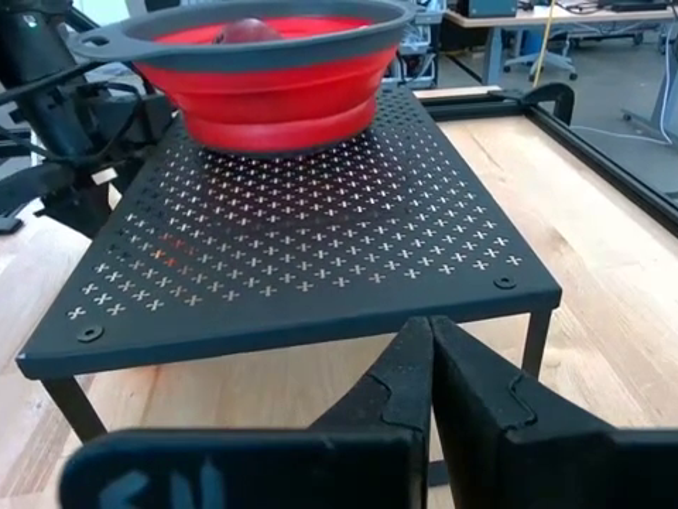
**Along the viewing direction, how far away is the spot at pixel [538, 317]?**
19.6 centimetres

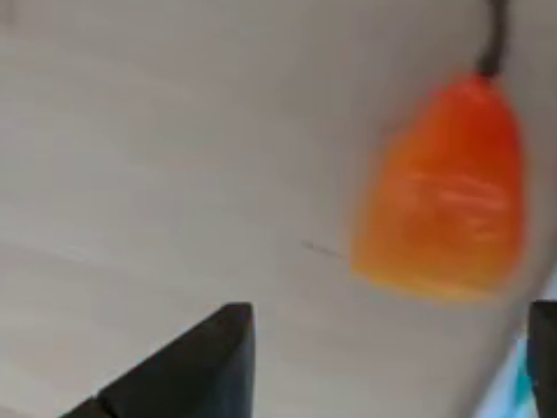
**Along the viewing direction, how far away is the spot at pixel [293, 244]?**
14.5 centimetres

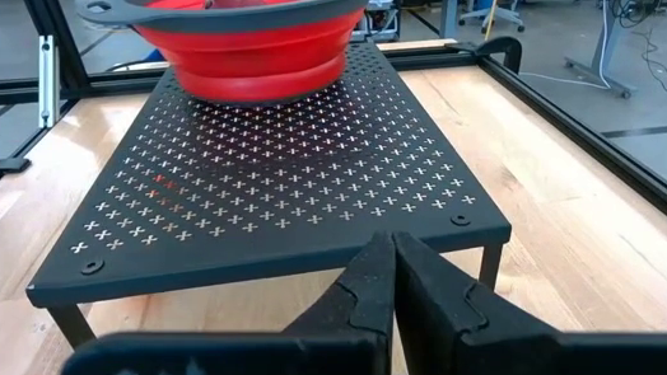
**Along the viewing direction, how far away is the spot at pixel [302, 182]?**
23.2 centimetres

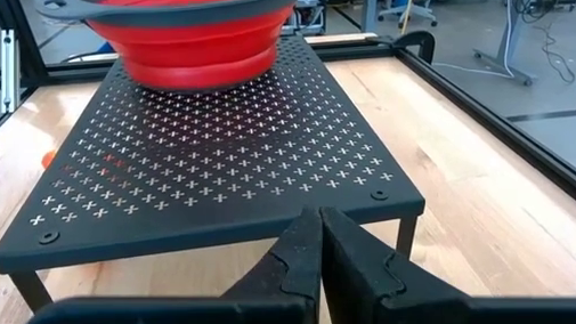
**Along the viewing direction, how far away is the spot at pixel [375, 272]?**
6.6 centimetres

